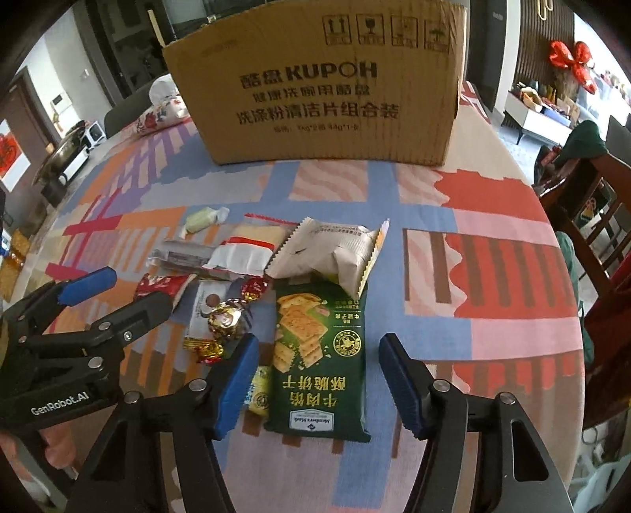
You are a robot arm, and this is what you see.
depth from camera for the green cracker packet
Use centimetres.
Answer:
11.7 cm.
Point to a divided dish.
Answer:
This photo doesn't show any divided dish.
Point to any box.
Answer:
316,87
